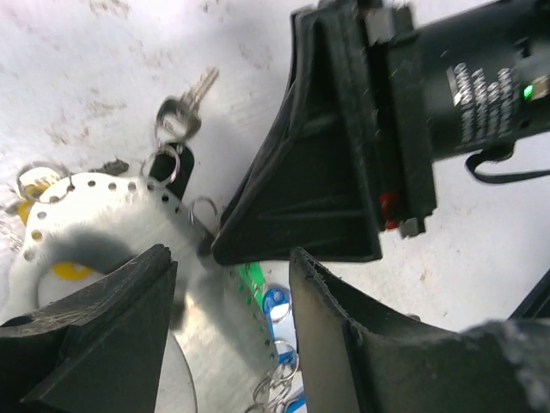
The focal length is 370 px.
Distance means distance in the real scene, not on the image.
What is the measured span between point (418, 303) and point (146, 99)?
0.257 m

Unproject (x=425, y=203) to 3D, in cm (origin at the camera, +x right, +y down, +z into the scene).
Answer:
(5.7, -0.1, 14.7)

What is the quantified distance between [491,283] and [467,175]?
0.108 m

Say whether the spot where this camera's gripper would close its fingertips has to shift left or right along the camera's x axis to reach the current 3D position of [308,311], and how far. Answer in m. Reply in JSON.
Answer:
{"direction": "right", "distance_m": 0.028}

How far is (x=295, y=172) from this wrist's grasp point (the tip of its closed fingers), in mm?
44

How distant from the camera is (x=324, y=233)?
0.171m

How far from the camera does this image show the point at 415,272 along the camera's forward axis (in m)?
0.313

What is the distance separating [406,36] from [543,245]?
423 millimetres

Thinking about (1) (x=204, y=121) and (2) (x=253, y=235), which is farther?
(1) (x=204, y=121)

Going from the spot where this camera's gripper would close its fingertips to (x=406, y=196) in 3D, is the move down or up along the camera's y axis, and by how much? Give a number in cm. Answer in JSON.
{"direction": "up", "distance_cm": 2.3}

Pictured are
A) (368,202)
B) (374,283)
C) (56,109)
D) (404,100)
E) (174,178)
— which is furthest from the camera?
(374,283)

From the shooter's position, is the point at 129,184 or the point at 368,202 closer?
the point at 368,202

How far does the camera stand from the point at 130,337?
9.0cm

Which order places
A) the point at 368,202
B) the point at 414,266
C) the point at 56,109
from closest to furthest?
the point at 368,202, the point at 56,109, the point at 414,266

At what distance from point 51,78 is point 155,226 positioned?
3.51 inches

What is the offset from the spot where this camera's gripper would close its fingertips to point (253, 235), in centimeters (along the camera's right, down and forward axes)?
(0.8, -0.5, 2.8)

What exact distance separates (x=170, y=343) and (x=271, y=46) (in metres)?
0.198

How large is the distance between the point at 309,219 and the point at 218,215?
0.070m

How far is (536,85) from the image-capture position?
13.8 centimetres

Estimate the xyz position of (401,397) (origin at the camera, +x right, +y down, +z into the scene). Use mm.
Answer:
(17, 26, 51)

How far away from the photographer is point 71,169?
17.6 centimetres

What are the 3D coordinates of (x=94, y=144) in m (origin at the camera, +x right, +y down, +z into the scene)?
(-0.093, -0.031, 0.183)

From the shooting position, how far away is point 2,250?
0.513 ft

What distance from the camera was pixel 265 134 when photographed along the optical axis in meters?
0.242

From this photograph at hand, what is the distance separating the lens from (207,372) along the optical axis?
0.204 meters

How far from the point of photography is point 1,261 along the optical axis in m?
0.156

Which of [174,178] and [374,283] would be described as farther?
[374,283]
